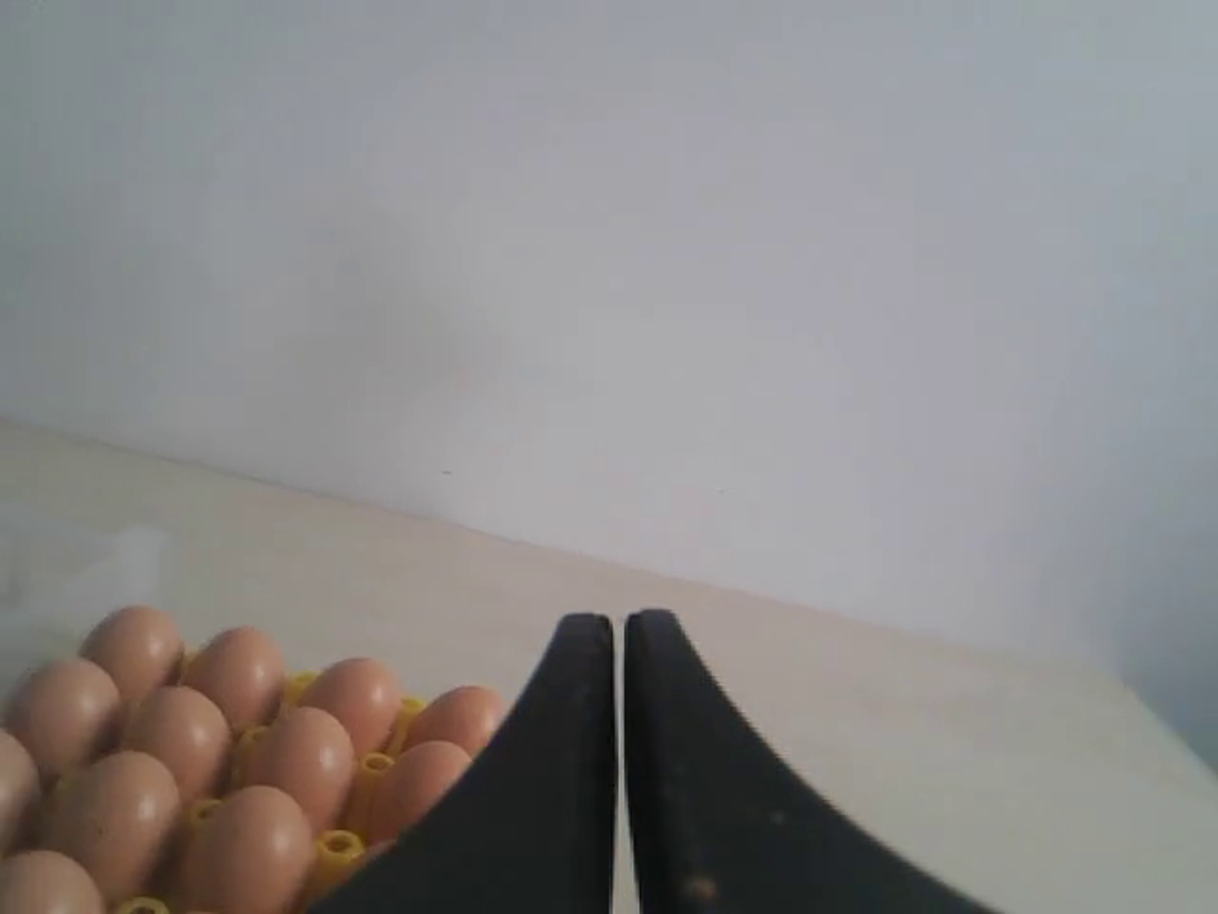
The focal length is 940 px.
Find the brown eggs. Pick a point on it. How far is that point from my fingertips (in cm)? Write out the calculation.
Where the fingertips would meet: pixel (618, 685), depth ≈ 12.0 cm
Brown eggs: pixel (295, 760), depth ≈ 34.8 cm
Ahead = object depth − fingertip depth = 34.8 − 12.0 = 22.8 cm
Right of the fingertips ≈ -11.6 cm
Down from the fingertips ≈ 9.1 cm
Total distance = √(ahead² + right² + down²) = √(22.8² + (-11.6)² + 9.1²) = 27.2 cm
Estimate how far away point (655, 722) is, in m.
0.09
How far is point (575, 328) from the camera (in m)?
0.67
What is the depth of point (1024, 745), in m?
0.61
